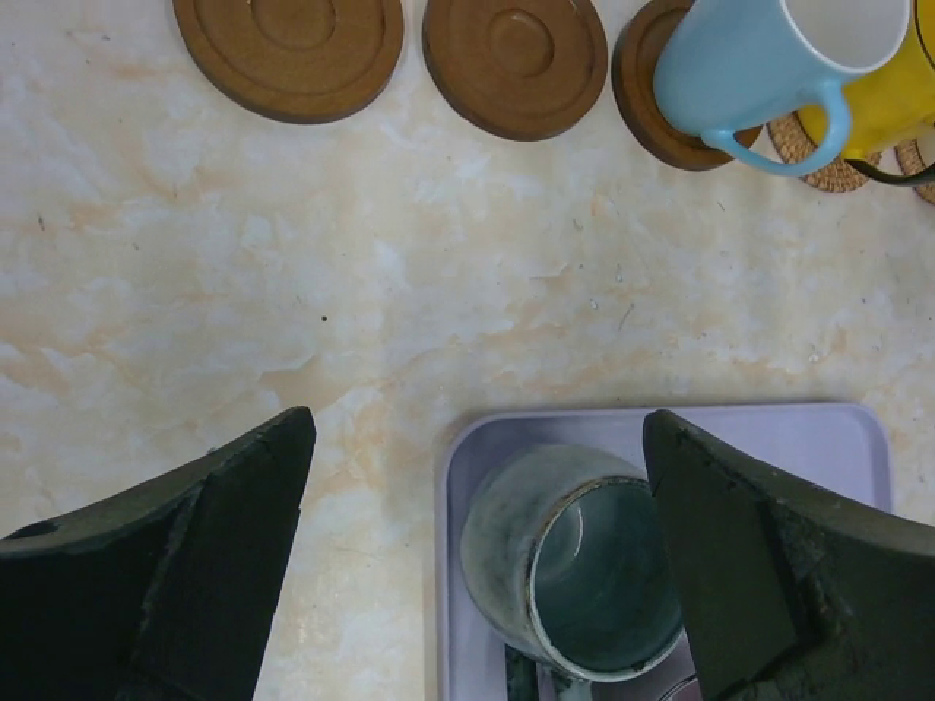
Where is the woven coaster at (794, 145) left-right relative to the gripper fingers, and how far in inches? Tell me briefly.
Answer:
Best guess: 8.3 inches right.
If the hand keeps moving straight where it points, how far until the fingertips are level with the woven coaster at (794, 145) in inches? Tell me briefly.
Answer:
Roughly 10.7 inches ahead of the tips.
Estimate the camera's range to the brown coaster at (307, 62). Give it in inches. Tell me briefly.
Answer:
Looks like 11.1 inches.
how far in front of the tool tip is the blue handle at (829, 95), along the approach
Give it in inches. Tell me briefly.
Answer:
Roughly 6.9 inches ahead of the tips.
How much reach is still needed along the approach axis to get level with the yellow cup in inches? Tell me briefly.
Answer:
Around 9.4 inches forward.
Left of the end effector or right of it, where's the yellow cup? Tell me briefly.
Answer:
My answer: right.
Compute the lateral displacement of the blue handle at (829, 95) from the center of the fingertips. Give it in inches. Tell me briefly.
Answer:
6.3 inches right, more or less.
